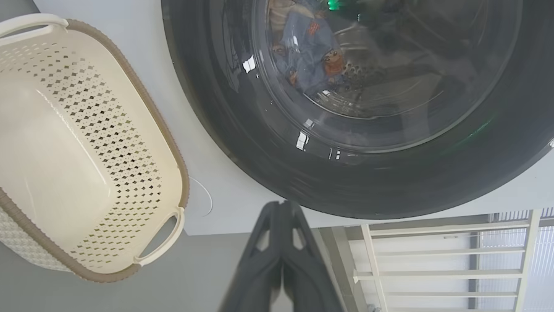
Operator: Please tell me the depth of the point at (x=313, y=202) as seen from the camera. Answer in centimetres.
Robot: 43.4 centimetres
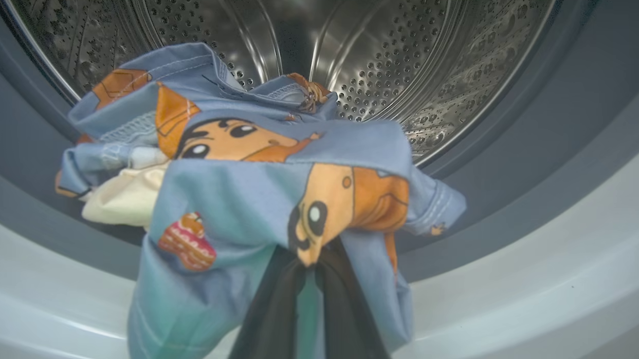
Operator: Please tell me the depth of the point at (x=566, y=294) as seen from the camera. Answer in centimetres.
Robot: 14.2 centimetres
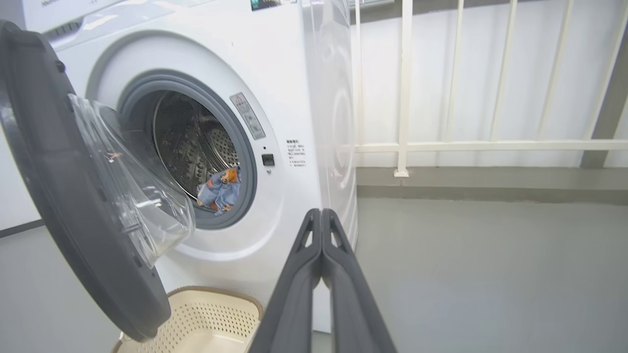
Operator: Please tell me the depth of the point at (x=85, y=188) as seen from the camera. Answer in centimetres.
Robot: 20.6 centimetres
